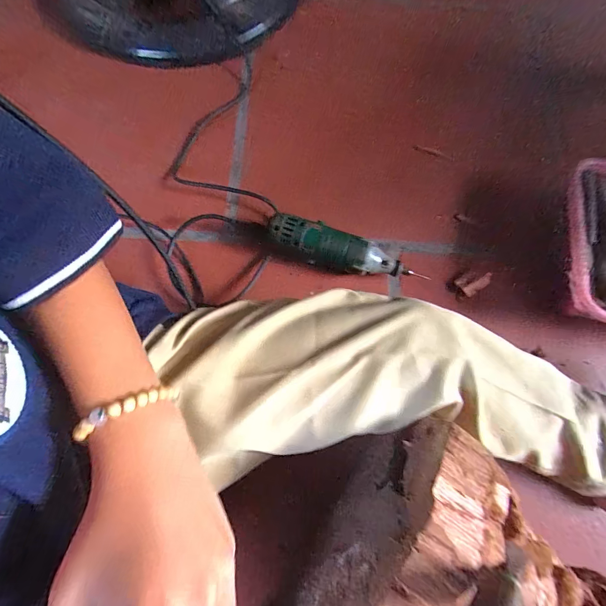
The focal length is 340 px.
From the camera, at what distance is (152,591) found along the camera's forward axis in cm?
13.7

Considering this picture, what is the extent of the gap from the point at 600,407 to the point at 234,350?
0.43m

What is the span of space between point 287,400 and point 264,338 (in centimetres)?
5.8

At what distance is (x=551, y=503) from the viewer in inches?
17.28

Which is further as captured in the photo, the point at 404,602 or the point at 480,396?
the point at 480,396

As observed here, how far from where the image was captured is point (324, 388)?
12.01 inches

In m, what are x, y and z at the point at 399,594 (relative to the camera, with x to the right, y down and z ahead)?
(0.063, 0.189, 0.223)

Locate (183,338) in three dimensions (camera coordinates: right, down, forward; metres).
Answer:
(-0.104, 0.031, 0.298)

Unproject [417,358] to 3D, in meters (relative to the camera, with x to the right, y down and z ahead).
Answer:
(0.101, 0.049, 0.301)

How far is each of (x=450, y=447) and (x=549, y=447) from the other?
17.1 cm

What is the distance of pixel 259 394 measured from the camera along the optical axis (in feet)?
0.95

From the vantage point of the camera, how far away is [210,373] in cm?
28.4

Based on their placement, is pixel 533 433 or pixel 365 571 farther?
pixel 533 433

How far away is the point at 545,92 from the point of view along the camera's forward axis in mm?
567

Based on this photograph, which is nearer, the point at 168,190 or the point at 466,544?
the point at 466,544

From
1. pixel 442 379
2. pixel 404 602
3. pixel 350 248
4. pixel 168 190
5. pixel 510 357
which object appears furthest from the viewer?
pixel 168 190

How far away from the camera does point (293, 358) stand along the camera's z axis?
0.30m

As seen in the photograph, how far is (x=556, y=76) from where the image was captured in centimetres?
53.9

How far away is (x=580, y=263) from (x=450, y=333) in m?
0.28

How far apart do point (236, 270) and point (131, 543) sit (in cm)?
42.2

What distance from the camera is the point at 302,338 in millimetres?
306

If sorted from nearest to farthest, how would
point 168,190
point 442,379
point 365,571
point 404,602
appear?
1. point 404,602
2. point 365,571
3. point 442,379
4. point 168,190

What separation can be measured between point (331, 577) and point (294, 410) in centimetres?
14.0
